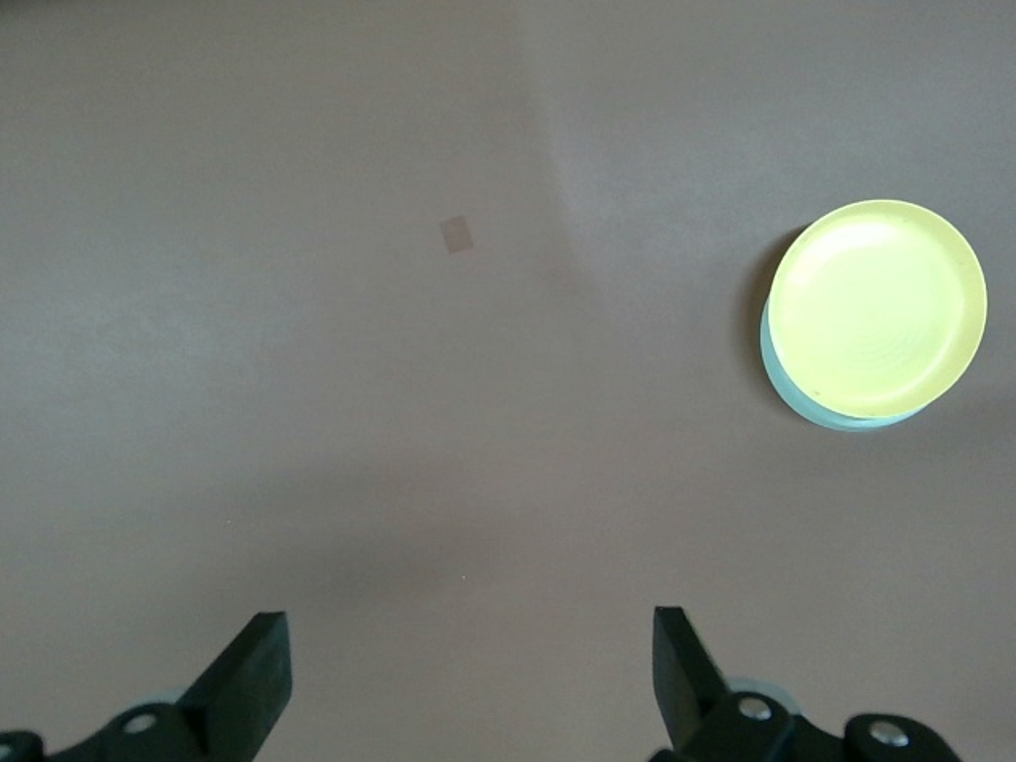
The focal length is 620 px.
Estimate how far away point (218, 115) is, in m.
0.54
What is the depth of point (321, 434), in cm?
56.8
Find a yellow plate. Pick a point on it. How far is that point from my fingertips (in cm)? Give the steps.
Where the fingertips would meet: pixel (474, 620), depth ≈ 16.4 cm
Yellow plate: pixel (880, 294), depth ≈ 53.2 cm
Ahead = object depth - fingertip depth = 53.2 - 16.4 = 36.8 cm
Right of the fingertips ≈ 33.0 cm
Down from the fingertips ≈ -14.4 cm
Straight-line distance = √(ahead² + right² + down²) = √(36.8² + 33.0² + (-14.4)²) = 51.5 cm
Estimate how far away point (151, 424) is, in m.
0.57
